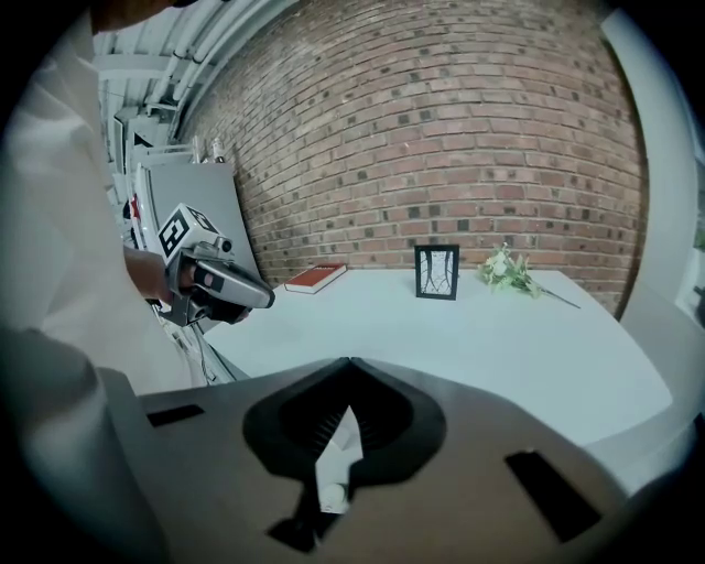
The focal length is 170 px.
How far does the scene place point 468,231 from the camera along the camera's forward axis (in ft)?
1.74

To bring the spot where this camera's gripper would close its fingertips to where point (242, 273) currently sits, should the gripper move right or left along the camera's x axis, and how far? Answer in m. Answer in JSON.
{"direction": "left", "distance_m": 0.160}

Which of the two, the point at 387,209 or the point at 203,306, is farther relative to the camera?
the point at 387,209

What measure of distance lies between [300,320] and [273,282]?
0.78 m

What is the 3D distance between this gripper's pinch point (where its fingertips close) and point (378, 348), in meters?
0.24

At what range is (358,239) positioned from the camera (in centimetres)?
73.1

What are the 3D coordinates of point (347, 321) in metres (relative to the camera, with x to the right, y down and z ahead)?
(-0.014, 0.109, 0.430)

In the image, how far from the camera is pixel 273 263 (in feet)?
3.43

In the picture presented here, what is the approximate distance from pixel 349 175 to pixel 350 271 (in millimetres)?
423

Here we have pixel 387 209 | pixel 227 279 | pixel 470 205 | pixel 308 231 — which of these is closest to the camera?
pixel 227 279

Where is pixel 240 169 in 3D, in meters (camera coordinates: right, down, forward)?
(-0.733, -0.722, 0.849)

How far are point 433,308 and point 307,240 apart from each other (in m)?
0.69

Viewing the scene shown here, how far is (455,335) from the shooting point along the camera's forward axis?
305 mm

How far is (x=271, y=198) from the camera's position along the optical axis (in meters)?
0.84

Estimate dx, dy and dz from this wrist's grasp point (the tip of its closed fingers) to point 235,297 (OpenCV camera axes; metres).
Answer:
(-0.136, -0.031, 0.070)

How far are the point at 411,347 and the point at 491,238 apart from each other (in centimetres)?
52.2

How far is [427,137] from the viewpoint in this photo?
451 millimetres

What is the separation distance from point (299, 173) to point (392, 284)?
0.68m

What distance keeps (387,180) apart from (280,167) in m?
0.57

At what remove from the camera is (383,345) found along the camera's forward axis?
1.078 ft

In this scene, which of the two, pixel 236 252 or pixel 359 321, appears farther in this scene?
pixel 236 252

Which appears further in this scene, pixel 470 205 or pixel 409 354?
pixel 470 205

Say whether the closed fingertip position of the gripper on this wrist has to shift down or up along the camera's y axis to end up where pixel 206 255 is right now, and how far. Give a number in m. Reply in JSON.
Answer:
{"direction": "up", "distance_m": 0.087}

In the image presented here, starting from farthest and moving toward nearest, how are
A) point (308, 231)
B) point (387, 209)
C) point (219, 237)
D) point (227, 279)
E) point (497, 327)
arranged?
point (308, 231), point (387, 209), point (497, 327), point (219, 237), point (227, 279)

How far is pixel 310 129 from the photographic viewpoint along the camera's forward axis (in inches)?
23.44

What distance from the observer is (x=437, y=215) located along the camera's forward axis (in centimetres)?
55.6

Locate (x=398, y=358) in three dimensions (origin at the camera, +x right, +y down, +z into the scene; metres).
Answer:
(0.085, 0.148, 0.289)
